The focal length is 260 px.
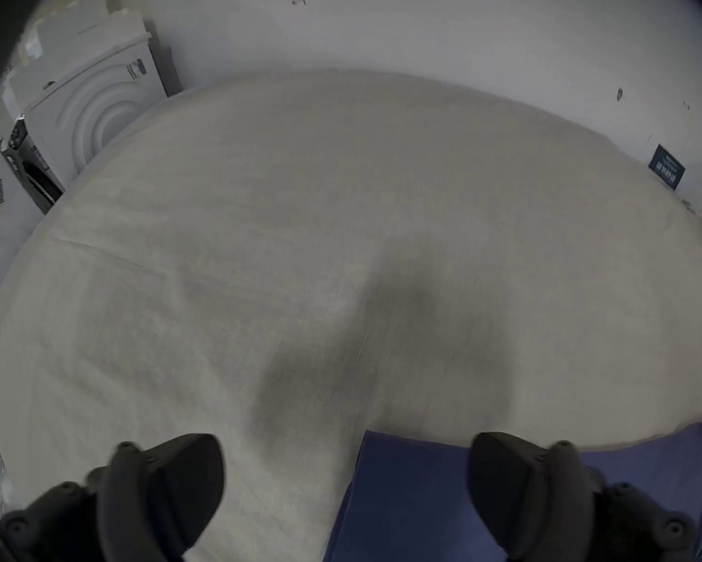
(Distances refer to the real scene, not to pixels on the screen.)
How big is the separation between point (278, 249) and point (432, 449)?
0.554 feet

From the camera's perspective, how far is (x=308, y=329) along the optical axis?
6.26 inches

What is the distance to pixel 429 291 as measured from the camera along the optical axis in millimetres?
171

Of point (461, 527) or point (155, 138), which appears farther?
point (155, 138)

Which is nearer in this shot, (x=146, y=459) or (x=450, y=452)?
(x=146, y=459)

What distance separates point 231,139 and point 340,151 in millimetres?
177

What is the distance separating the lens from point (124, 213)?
253mm

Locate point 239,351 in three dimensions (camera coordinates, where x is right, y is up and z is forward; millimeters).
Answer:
(-70, -43, 152)

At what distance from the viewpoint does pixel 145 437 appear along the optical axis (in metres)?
0.118

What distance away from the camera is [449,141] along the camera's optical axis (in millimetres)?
295

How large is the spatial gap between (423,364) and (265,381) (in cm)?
9.4

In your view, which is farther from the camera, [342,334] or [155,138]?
[155,138]

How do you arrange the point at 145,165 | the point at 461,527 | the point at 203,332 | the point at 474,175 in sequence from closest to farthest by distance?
1. the point at 461,527
2. the point at 203,332
3. the point at 474,175
4. the point at 145,165

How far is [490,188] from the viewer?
0.237 metres

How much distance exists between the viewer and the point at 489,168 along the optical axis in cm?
26.0

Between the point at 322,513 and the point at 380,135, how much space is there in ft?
1.205

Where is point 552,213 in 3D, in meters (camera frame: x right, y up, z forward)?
(0.211, 0.077, 0.220)

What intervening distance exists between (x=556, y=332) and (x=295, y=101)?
0.502 metres

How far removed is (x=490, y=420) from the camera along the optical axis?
12.3cm

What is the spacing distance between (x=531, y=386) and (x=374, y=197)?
190 millimetres

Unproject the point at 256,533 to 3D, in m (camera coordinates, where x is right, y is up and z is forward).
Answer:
(-0.051, -0.134, 0.091)

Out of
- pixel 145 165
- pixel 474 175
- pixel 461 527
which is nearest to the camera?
pixel 461 527

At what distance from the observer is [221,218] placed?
222 mm
